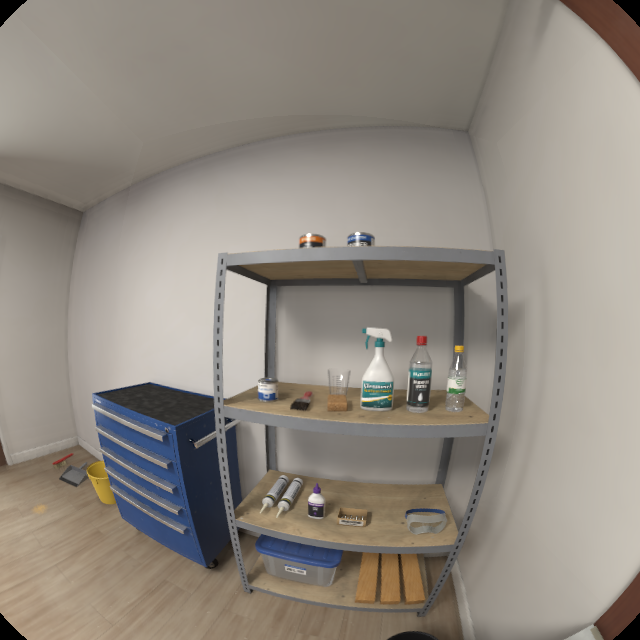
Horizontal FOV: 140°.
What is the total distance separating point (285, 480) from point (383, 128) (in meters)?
1.901

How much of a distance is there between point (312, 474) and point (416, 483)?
53.6 centimetres

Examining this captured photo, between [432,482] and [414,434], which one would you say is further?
[432,482]

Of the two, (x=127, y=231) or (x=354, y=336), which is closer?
(x=354, y=336)

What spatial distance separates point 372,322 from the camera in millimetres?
1155

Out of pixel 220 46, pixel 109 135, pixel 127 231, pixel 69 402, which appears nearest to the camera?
pixel 220 46

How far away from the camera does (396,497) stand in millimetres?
959

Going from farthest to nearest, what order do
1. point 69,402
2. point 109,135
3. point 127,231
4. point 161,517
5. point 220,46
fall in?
point 69,402 → point 127,231 → point 109,135 → point 161,517 → point 220,46

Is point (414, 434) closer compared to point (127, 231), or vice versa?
point (414, 434)

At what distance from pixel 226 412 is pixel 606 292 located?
3.725 feet

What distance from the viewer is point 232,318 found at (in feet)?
4.298

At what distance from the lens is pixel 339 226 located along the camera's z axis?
1.202 meters

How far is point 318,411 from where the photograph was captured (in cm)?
79.2

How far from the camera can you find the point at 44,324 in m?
1.497

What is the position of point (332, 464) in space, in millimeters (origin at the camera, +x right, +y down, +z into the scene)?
(62, 722, 1170)

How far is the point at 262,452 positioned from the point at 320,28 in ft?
6.510

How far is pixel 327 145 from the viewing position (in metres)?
1.231

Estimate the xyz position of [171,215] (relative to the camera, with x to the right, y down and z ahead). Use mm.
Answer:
(-989, -696, 1452)

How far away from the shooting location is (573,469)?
1.210ft

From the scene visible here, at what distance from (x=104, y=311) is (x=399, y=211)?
86.64 inches

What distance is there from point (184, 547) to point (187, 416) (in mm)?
748

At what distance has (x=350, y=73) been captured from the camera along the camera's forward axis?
0.801 metres

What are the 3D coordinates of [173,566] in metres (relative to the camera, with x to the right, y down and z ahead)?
(-0.811, 1.365, 0.816)
